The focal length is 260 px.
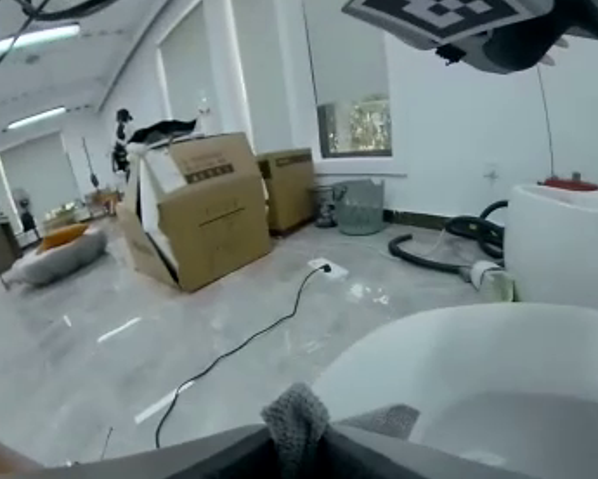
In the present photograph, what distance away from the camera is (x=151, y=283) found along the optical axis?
1439 millimetres

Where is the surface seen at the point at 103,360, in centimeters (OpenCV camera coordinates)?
(-77.3, 43.5, 81.3)

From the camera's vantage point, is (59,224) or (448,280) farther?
(59,224)

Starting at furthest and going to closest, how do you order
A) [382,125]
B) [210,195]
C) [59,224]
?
[59,224]
[382,125]
[210,195]

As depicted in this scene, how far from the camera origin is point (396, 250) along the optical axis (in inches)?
53.25

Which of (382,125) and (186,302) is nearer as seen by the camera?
(186,302)

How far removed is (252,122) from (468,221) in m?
2.508

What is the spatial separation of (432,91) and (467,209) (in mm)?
767

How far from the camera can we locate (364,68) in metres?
1.907

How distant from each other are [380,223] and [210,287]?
3.842ft

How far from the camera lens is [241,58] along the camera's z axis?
2.768m

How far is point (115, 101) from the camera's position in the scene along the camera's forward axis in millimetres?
5228

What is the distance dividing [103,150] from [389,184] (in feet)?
22.854

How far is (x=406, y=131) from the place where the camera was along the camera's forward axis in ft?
5.543

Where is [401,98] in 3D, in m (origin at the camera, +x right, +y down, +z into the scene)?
(0.661, -0.953, 1.644)

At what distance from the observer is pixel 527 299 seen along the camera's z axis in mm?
739

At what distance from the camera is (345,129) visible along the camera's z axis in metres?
2.251

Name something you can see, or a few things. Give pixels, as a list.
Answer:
- grey cloth (297, 429)
- seat (553, 351)
